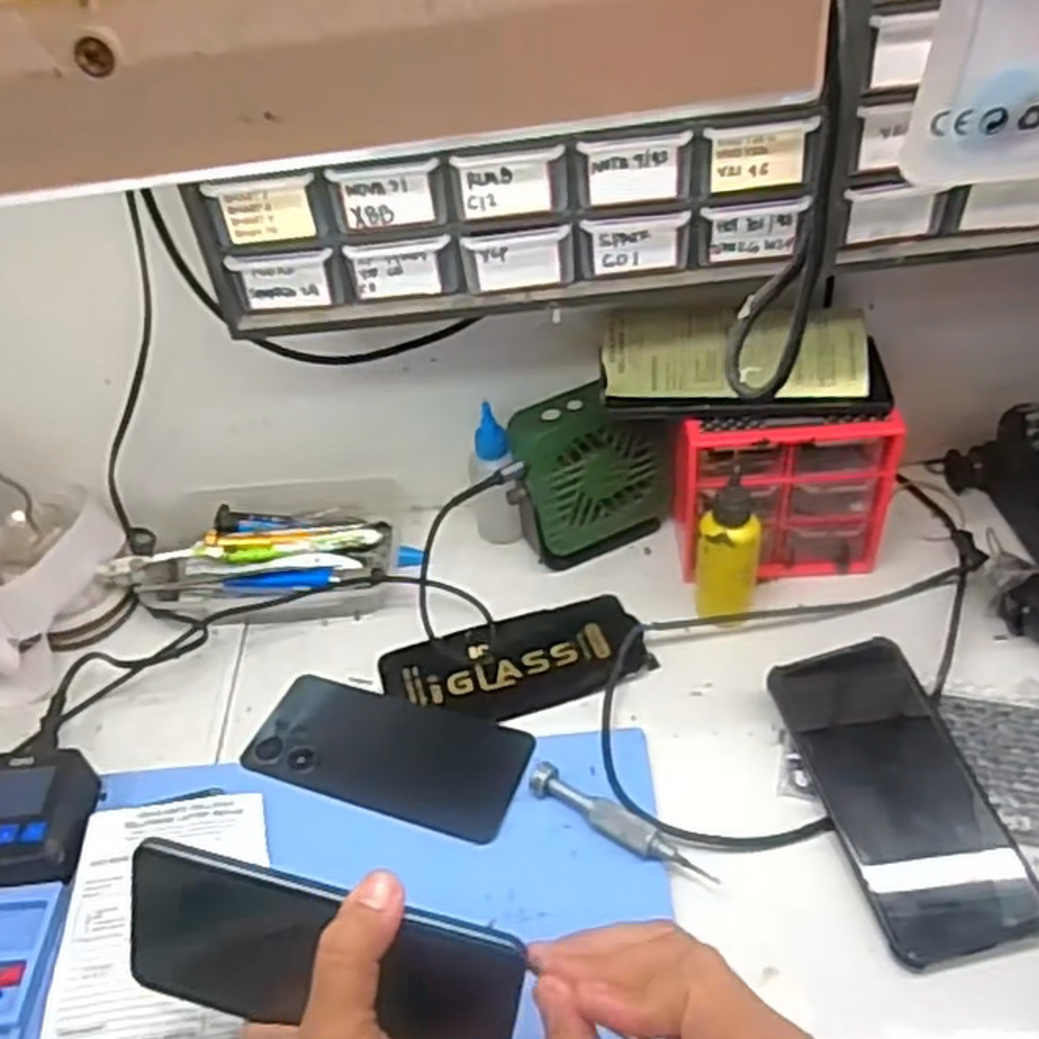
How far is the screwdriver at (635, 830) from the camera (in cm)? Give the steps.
Opposite edges: (531, 772), (716, 883)
Real size parallel to the image plane: about 11.2 cm
Size in pixels = sqrt((716 - 531)^2 + (883 - 772)^2) = 216 px
Focal length: about 950 px
Depth = focal length * real size / size in pixels = 950 * 11.2 / 216 = 49.3 cm
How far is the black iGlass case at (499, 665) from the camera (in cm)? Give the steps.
Opposite edges: (392, 696), (640, 635)
Real size parallel to the image plane: about 15.9 cm
Size in pixels = sqrt((640 - 392)^2 + (696 - 635)^2) = 255 px
Depth = focal length * real size / size in pixels = 950 * 15.9 / 255 = 59.2 cm
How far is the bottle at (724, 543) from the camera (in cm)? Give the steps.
Opposite edges: (736, 466), (722, 620)
Real size parallel to the image plane: about 9.3 cm
Size in pixels = sqrt((736 - 722)^2 + (620 - 466)^2) = 155 px
Depth = focal length * real size / size in pixels = 950 * 9.3 / 155 = 57.0 cm
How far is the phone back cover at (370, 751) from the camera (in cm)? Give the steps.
Opposite edges: (268, 715), (515, 794)
Real size parallel to the image plane: about 14.9 cm
Size in pixels = sqrt((515 - 268)^2 + (794 - 715)^2) = 259 px
Depth = focal length * real size / size in pixels = 950 * 14.9 / 259 = 54.7 cm
